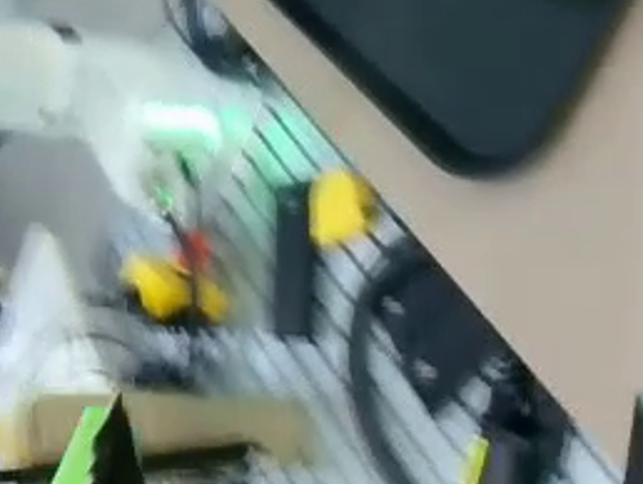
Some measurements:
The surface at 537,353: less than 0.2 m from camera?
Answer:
No
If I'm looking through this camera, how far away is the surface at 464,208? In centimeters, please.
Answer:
47.1 cm
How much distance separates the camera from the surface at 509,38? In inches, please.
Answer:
17.4 in
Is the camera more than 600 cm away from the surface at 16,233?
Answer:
No
